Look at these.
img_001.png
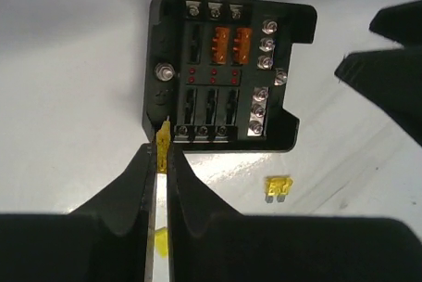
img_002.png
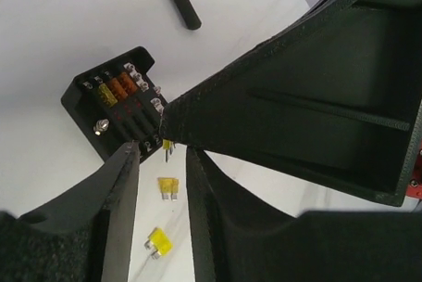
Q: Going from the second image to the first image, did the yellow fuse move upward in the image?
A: yes
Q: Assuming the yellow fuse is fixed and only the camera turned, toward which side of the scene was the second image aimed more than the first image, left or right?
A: right
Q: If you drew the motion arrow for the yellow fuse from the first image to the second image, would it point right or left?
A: left
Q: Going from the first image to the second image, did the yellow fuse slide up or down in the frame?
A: down
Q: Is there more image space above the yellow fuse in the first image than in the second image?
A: no
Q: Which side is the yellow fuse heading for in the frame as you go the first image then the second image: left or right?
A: left
